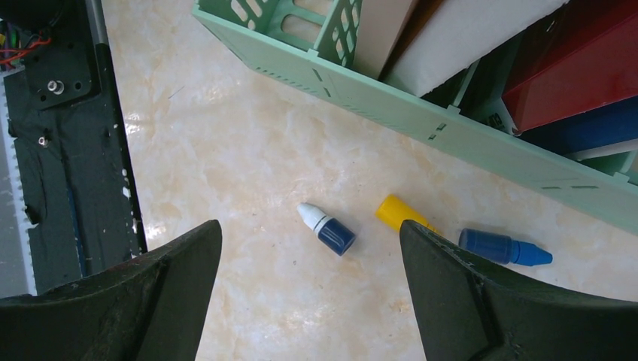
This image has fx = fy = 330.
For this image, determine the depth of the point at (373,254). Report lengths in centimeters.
25.5 centimeters

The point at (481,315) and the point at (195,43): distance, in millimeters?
304 millimeters

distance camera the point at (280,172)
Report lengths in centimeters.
27.2 centimeters

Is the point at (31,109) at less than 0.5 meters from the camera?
Yes

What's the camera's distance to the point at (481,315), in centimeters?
7.8 centimeters

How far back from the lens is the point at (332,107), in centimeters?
26.5 centimeters

